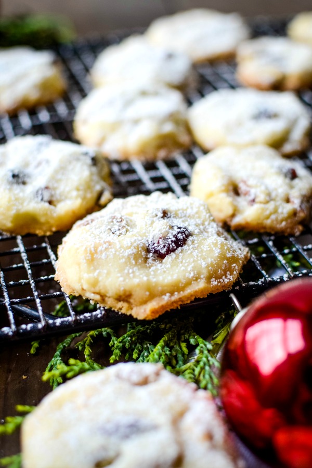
The estimated depth of the dried cranberry piece near (169,242) from the camera is 8.8 inches.
In the comparison between the spot at pixel (122,256) and the spot at pixel (240,202), the closer to the camera is the spot at pixel (122,256).
The camera's distance to the spot at pixel (244,186) comes out to 10.2 inches.
The round cookie near (148,254) has a depth from the camera of 8.7 inches.
